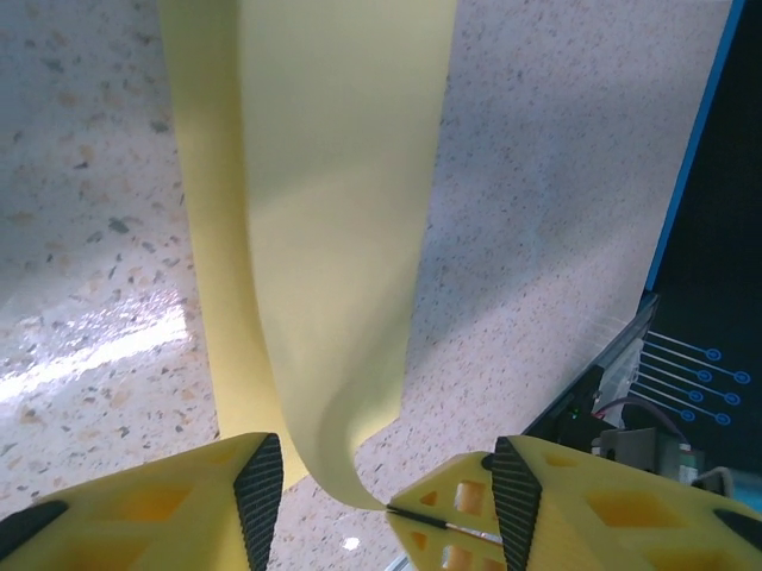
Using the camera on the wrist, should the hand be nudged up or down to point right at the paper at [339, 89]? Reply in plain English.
To be aimed dead at the paper at [339, 89], I should move in my camera view up.
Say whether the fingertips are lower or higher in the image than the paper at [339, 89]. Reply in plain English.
The fingertips are lower in the image.
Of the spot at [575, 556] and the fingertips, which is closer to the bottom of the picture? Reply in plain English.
The spot at [575, 556] is closer to the bottom edge than the fingertips.
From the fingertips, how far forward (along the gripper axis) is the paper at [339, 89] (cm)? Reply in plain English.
The fingertips would draw even with the paper at [339, 89] after a forward move of 9.3 centimeters.
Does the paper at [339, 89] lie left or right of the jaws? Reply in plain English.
To center on the paper at [339, 89], the arm must translate left.
